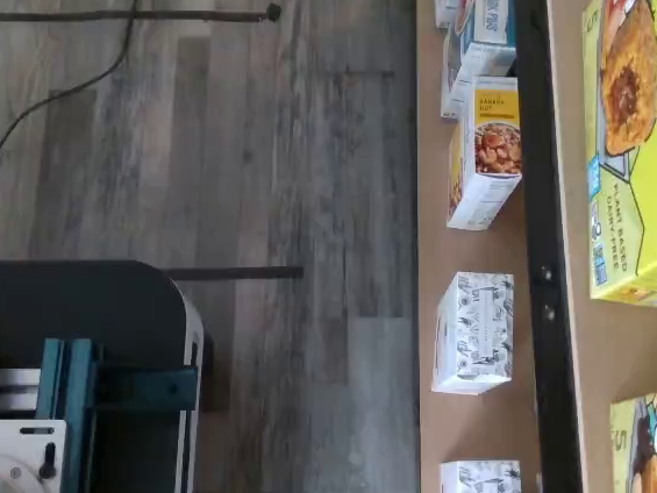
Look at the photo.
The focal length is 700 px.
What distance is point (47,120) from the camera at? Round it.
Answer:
122 centimeters.
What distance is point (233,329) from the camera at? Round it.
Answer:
109 centimeters.
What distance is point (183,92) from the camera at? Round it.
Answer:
124 centimeters.
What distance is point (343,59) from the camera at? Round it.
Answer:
126 centimeters.
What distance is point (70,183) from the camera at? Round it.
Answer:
116 centimeters.
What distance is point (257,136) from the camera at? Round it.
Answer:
121 centimeters.
